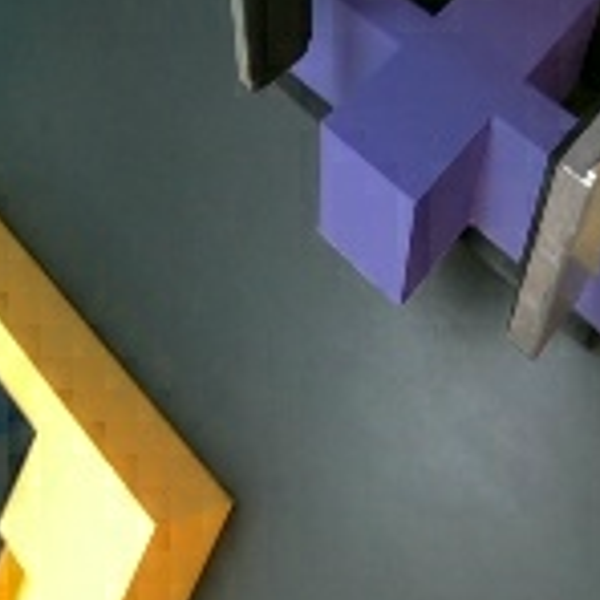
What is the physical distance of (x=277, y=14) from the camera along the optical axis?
16.7 centimetres

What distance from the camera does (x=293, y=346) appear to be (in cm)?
26.4

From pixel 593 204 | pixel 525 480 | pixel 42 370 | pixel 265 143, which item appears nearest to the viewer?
pixel 593 204

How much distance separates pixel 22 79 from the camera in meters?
0.35

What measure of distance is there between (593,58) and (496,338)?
8.0 cm

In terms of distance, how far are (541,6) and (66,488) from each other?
0.672 feet

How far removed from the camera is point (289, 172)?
0.888 feet

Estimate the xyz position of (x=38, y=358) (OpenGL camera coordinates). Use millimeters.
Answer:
(-103, -17, -260)

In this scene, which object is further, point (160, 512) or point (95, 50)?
point (95, 50)

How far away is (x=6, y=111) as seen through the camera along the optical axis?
350 millimetres

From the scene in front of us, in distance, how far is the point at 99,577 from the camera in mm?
231

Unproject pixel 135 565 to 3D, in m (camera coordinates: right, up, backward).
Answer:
(-0.056, -0.069, -0.224)

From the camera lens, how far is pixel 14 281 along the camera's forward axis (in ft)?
0.97

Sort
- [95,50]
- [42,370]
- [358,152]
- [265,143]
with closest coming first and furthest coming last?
[358,152] < [42,370] < [265,143] < [95,50]

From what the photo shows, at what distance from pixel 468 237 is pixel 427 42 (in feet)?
0.15

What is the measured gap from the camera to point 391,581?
0.24m

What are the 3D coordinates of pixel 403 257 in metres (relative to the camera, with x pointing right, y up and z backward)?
(0.026, 0.008, -0.160)

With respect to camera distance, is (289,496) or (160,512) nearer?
(160,512)

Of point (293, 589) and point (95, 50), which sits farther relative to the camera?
point (95, 50)

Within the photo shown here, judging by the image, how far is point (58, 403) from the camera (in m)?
0.25

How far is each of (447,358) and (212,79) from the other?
144 mm

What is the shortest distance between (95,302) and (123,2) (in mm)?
112

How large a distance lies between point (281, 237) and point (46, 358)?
10.1cm
